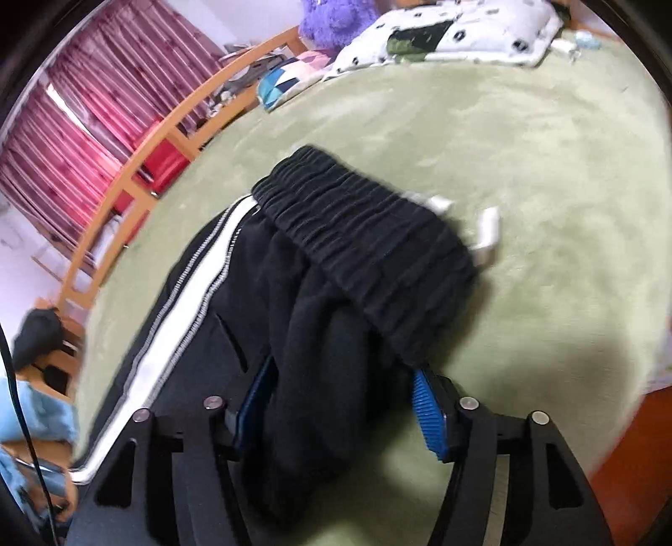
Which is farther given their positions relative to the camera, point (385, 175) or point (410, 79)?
point (410, 79)

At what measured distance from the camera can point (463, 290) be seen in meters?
0.101

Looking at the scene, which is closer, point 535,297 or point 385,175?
point 535,297

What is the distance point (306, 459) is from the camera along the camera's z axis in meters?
0.086

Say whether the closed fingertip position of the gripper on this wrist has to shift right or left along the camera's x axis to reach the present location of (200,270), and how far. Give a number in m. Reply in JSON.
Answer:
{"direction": "left", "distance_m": 0.101}

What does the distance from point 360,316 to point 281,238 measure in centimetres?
5.3

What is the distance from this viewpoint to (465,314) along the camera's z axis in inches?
4.37

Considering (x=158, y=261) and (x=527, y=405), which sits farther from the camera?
(x=158, y=261)

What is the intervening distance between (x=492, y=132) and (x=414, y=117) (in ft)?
0.314

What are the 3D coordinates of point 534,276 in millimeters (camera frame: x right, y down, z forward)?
(93, -5, 100)

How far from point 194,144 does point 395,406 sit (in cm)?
113.5

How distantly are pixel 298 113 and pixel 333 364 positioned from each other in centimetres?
55.9

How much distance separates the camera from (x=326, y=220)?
113mm

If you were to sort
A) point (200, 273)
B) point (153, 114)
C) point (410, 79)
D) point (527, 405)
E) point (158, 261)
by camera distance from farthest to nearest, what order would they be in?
1. point (153, 114)
2. point (158, 261)
3. point (410, 79)
4. point (200, 273)
5. point (527, 405)

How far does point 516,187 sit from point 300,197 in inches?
5.16

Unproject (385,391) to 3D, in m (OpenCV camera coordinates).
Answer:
(0.018, 0.044, 0.101)

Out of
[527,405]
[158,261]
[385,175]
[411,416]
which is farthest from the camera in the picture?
[158,261]

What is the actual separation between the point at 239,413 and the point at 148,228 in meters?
0.981

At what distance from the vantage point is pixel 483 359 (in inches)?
3.80

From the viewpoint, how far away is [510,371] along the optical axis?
88 mm

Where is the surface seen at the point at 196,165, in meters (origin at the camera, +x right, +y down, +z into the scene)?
(-0.524, -0.438, 0.759)

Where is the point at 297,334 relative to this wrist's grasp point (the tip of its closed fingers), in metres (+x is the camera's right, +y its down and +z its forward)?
(-0.018, -0.018, -0.030)

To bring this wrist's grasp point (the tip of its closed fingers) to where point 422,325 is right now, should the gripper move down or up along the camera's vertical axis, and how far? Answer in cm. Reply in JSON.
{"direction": "up", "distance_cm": 2.2}

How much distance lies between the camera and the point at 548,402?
0.072m

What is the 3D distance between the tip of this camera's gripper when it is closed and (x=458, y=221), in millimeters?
101

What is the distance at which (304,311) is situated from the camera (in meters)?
0.101

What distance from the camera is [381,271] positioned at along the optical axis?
3.84 inches
